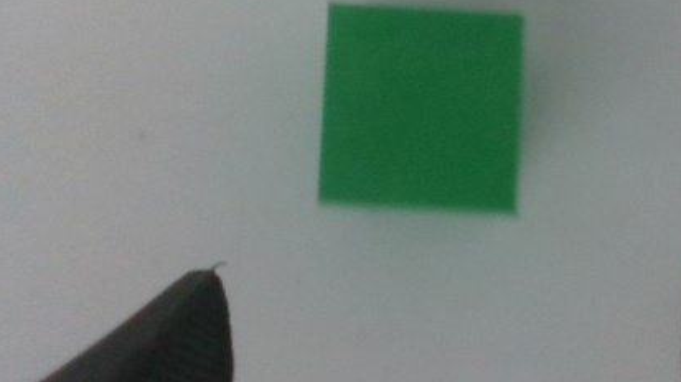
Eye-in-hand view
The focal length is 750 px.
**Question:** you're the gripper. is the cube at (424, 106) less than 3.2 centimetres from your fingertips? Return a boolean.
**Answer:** False

